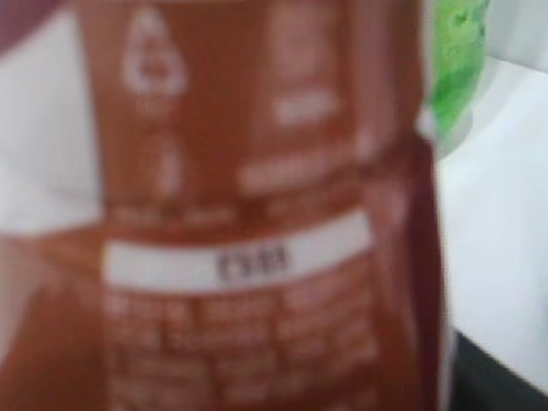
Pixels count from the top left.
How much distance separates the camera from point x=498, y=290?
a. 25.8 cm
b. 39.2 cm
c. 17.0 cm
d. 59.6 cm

c. 17.0 cm

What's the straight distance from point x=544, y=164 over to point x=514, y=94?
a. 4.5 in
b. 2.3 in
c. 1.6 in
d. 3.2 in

c. 1.6 in

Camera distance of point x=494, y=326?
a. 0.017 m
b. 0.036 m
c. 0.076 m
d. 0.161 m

d. 0.161 m

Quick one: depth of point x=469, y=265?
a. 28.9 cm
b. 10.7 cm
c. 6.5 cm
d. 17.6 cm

d. 17.6 cm

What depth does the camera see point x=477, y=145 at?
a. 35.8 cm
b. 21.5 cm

b. 21.5 cm

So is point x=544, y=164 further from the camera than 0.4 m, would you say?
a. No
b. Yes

a. No

